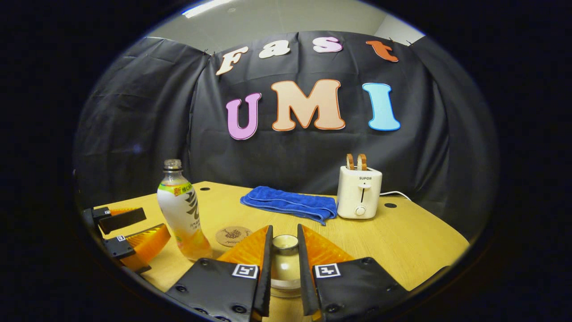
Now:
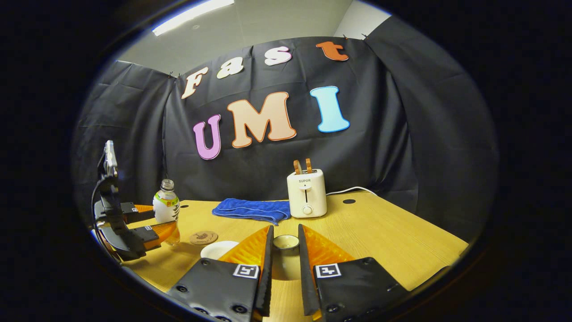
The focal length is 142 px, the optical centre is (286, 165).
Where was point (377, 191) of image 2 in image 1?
[413, 198]
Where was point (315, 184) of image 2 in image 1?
[374, 183]
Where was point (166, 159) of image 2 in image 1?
[191, 135]
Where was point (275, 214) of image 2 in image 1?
[322, 212]
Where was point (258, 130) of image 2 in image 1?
[303, 115]
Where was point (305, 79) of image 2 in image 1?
[357, 71]
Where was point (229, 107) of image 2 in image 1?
[273, 86]
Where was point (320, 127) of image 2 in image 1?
[370, 123]
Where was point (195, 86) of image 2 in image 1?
[232, 63]
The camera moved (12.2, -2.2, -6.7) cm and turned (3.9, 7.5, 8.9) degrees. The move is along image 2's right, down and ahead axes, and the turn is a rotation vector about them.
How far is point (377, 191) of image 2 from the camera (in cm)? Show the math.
Same point in image 1: (413, 198)
Lens distortion: too large to triangulate
Depth by eye ≈ 64.3 cm
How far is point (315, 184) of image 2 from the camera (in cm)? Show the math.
Same point in image 1: (374, 183)
Lens distortion: too large to triangulate
Depth by eye ≈ 44.8 cm
